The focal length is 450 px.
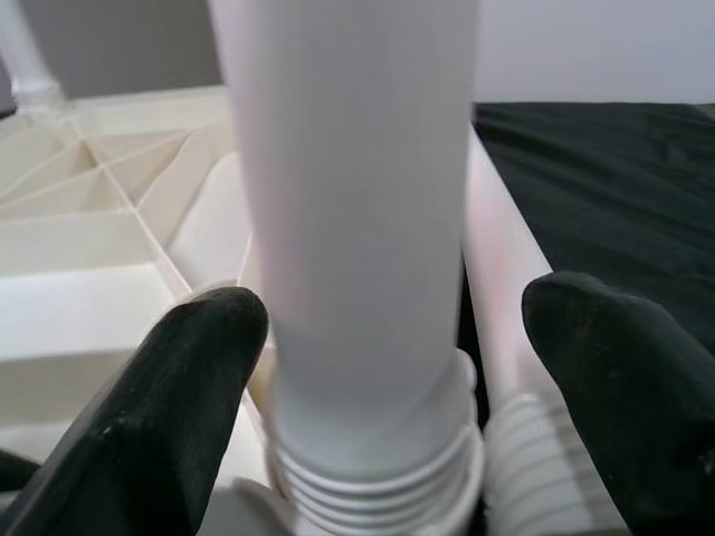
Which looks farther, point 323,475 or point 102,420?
point 323,475

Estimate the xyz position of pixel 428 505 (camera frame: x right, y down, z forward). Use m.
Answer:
(0.015, 0.050, 0.093)

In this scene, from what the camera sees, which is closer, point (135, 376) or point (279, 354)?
point (135, 376)

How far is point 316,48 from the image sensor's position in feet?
0.208

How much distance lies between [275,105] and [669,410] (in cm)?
7.0

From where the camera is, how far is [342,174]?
0.070 m

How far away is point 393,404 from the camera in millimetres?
91

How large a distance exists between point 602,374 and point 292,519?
7.2 cm

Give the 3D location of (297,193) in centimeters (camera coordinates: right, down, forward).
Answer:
(-1.0, -1.1, 7.4)

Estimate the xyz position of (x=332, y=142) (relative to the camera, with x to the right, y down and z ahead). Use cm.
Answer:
(-0.4, -1.8, 6.8)

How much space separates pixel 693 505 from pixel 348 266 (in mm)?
58

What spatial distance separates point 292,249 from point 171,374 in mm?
29

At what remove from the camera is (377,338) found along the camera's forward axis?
0.280 ft

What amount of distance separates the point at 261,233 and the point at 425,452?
5.5 centimetres

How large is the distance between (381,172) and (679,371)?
0.051 meters

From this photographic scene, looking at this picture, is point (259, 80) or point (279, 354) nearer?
point (259, 80)

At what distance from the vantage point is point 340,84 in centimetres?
6.5

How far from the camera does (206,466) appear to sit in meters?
0.070

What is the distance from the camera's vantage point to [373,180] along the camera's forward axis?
0.071 meters

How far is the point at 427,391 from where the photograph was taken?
0.093 meters

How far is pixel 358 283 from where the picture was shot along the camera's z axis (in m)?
0.080
